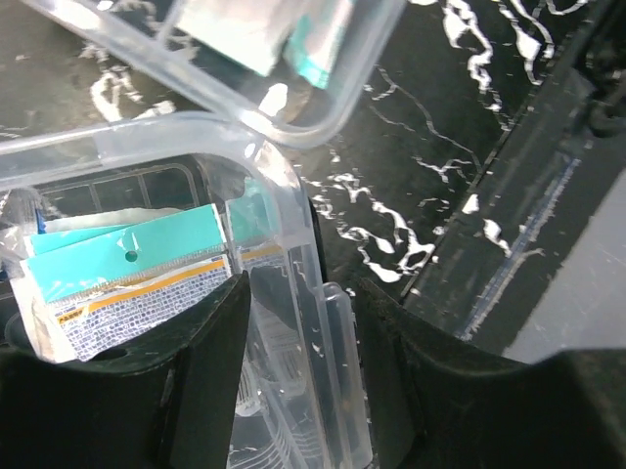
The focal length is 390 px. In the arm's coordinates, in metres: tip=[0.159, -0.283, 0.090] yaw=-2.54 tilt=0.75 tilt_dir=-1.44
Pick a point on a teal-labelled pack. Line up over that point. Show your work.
Teal-labelled pack: pixel (113, 256)
Going straight down, the gripper lands at: (253, 245)
Offset right in the picture ≈ -0.067 m
Offset up in the picture ≈ 0.010 m (measured in the arm's xy plane; from this camera angle, the point appears below the landing spot)
Picture right, in the arm's axes = (cos(yaw), sin(yaw)) = (cos(-2.54), sin(-2.54)) = (-0.824, -0.566)
Picture up, in the arm's axes = (-sin(yaw), cos(yaw)) = (0.566, -0.824)
Move = offset right × picture right + offset up × picture up = -0.067 × (-0.824, -0.566) + 0.010 × (0.566, -0.824) = (0.061, 0.030) m
Goal = tip + move = (0.159, -0.283) + (0.061, 0.030) = (0.220, -0.253) m
Length of the move = √(0.061² + 0.030²) = 0.068 m
Lined up before moving (within 0.02 m)? 0.068 ≥ 0.02, so no
